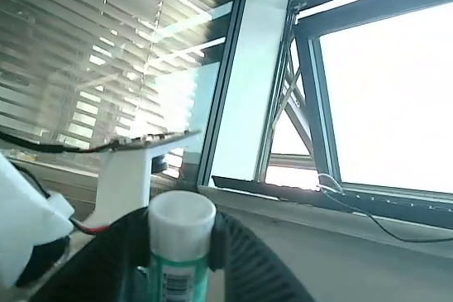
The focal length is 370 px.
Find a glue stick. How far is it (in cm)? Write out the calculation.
Position in the image: (181, 272)
Endpoints: (148, 267), (208, 269)
Size in the image = sqrt((208 - 148)^2 + (269 - 267)^2) = 60 px
Physical size ≈ 1.9 cm
Depth = focal length * physical size / size in the image = 370 * 1.9 / 60 = 11.7 cm
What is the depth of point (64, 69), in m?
0.657
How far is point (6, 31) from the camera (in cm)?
59.9
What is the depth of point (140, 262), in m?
0.115
